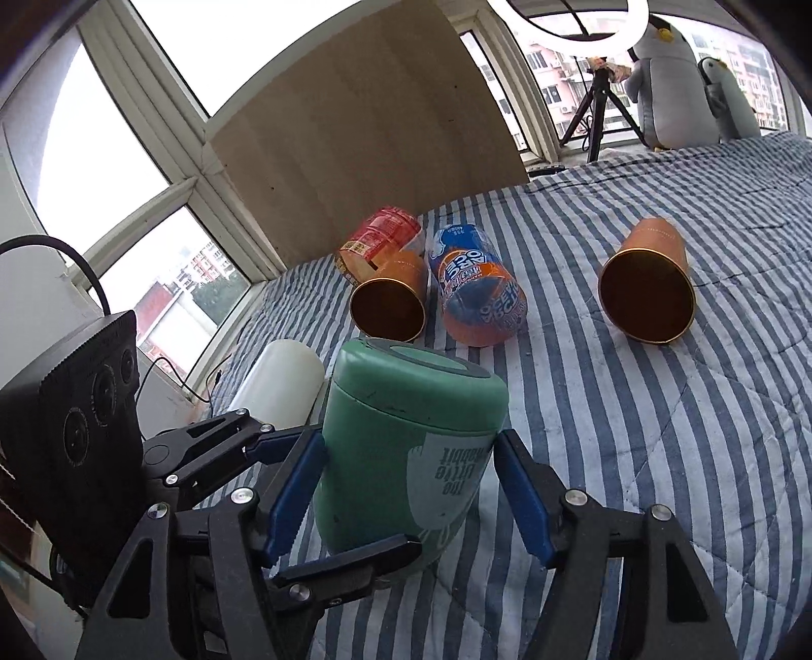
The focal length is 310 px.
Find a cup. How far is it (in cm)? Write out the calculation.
Position in the image: (387, 308)
Endpoints: (352, 294), (425, 296)
Size in the image = √((425 - 352)² + (296 - 294)²) = 73 px
True size ≈ 6.8 cm
Distance from the camera = focal length × true size / size in the image = 310 × 6.8 / 73 = 28.9 cm
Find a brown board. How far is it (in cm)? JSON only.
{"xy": [376, 113], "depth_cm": 42.1}
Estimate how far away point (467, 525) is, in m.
0.163
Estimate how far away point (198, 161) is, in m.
0.534
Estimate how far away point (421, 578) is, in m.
0.151
